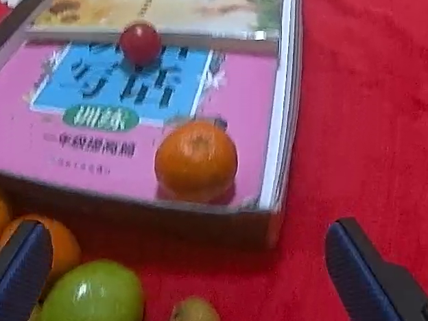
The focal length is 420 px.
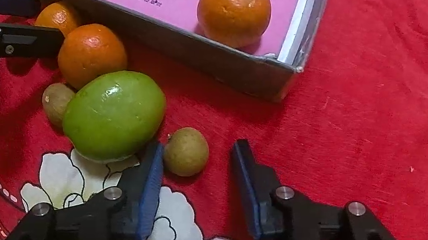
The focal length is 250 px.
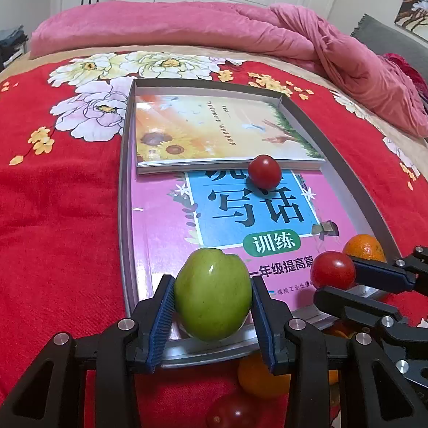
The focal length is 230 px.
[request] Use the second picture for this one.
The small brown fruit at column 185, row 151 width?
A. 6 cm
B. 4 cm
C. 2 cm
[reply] C
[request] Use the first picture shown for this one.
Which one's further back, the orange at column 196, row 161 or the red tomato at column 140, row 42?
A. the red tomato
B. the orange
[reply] A
